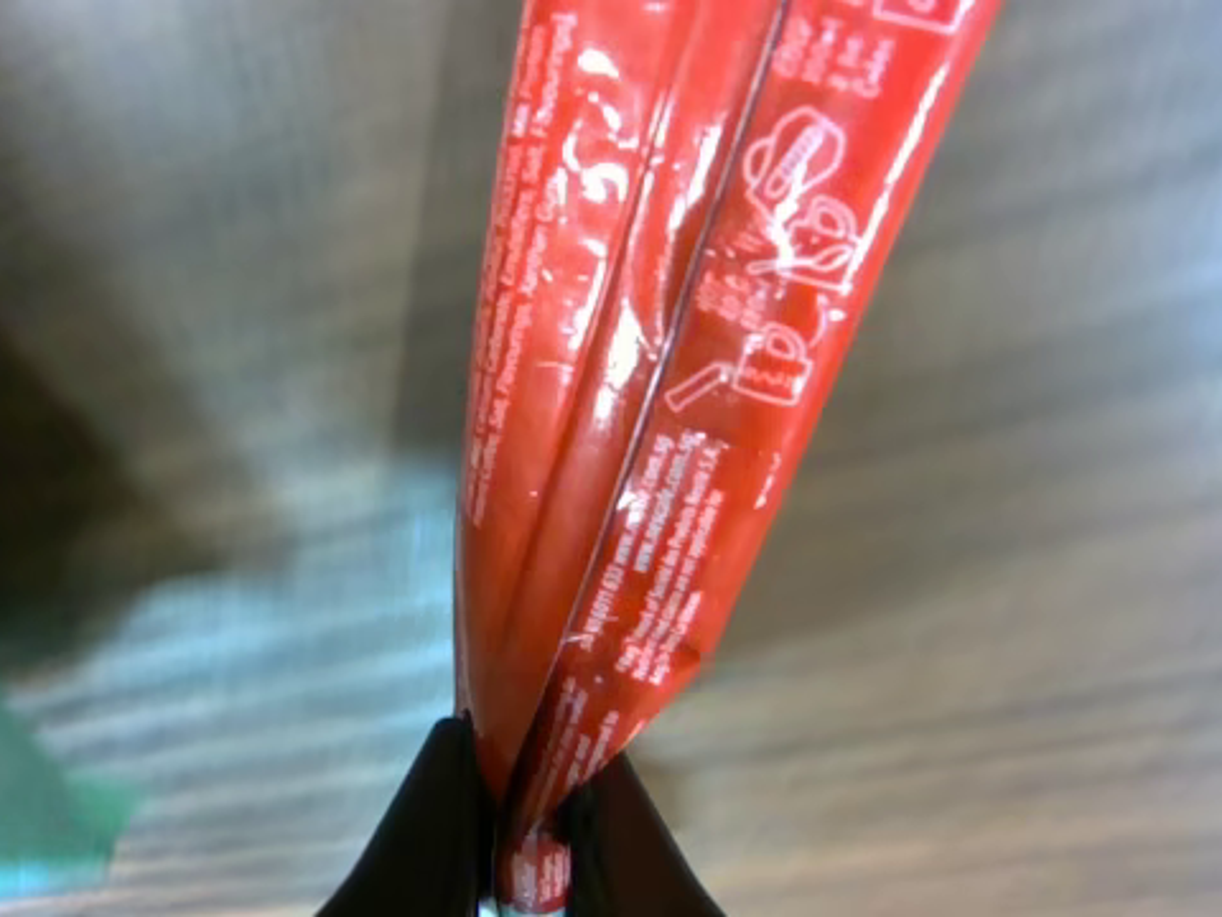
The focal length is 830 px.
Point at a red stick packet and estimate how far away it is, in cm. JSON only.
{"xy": [726, 123], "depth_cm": 5.8}
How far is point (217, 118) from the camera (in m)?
0.07
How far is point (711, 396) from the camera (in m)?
0.06
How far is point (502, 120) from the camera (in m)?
0.07
